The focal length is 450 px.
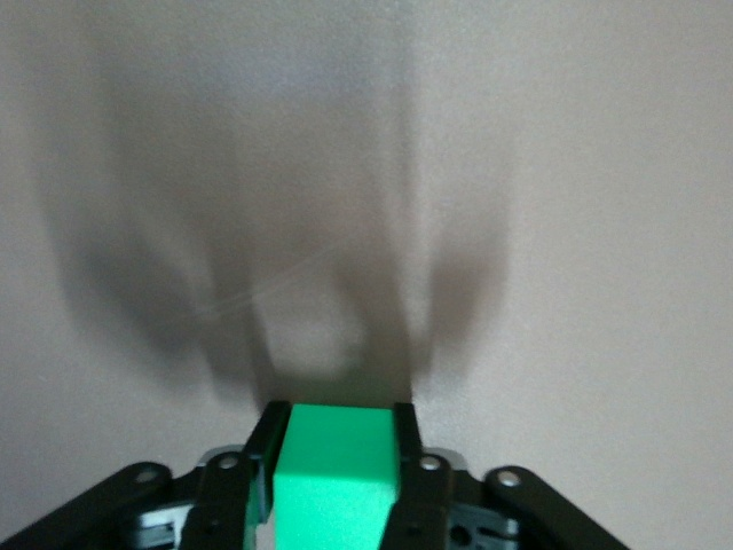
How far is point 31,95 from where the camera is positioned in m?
0.126

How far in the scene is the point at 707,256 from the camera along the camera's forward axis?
0.146 m

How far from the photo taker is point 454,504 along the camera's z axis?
0.105 metres

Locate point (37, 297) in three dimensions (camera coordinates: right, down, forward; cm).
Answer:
(-10.9, 0.6, 14.4)

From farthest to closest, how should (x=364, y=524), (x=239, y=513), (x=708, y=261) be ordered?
(x=708, y=261) > (x=364, y=524) > (x=239, y=513)

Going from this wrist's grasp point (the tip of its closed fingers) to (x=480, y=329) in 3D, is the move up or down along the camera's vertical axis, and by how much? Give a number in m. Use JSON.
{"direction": "up", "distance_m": 0.045}

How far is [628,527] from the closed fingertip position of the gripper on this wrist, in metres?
0.123

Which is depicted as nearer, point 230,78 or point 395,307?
point 230,78

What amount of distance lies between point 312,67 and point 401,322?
3.29 inches

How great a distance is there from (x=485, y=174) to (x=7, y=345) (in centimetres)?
16.8

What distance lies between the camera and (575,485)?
17.3 centimetres

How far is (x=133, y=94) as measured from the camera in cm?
12.7

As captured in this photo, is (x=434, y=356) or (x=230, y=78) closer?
(x=230, y=78)

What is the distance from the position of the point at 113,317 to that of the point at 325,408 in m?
0.077

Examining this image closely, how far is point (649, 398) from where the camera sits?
162 mm

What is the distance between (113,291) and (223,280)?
0.036 metres

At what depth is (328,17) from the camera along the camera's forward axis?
12.2 cm

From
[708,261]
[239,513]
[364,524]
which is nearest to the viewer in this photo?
[239,513]

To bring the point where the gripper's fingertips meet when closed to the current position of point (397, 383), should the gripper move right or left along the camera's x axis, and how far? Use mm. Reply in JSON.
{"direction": "right", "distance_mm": 20}

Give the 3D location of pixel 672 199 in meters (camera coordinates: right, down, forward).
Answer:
(0.096, -0.025, 0.140)

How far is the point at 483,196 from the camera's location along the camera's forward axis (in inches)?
5.45

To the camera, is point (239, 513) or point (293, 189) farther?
point (293, 189)

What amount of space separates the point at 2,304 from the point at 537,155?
0.178 m

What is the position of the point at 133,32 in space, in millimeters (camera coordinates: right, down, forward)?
(-66, -69, 122)

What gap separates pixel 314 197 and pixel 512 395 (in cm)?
9.9

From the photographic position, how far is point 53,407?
0.157 m

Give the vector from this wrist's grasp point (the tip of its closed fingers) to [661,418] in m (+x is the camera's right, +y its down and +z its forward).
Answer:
(0.119, -0.010, 0.000)
